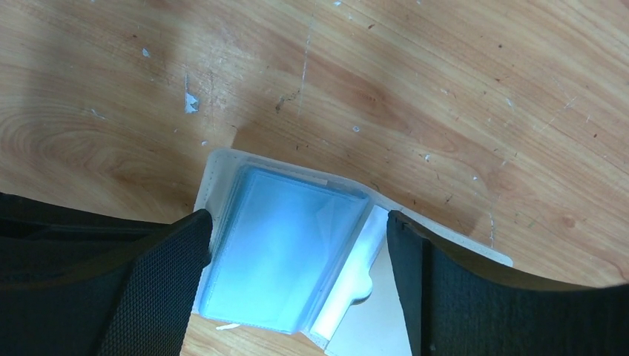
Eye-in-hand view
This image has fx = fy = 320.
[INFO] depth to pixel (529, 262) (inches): 7.4
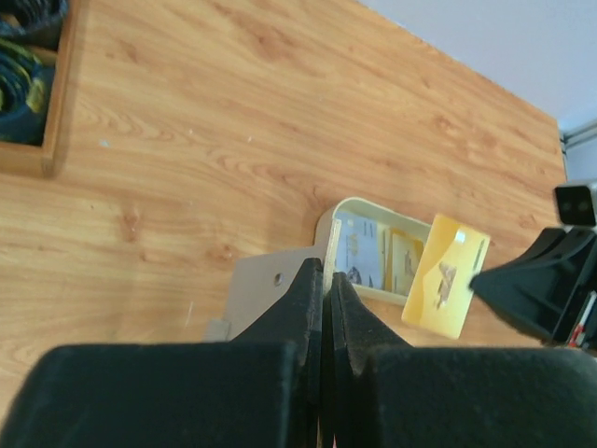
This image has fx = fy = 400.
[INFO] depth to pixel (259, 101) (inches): 18.9
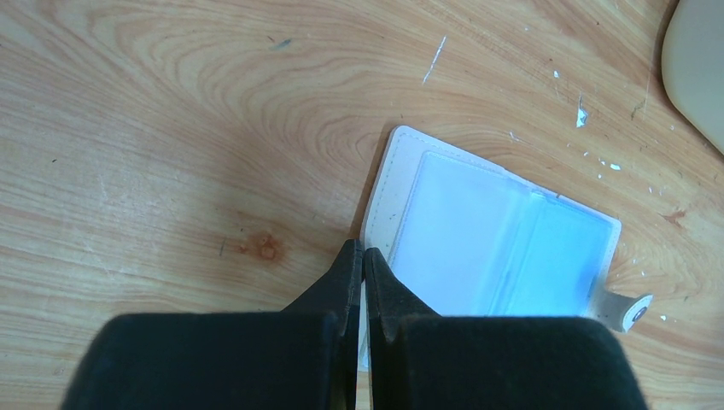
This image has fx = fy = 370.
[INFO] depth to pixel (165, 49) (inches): 4.7
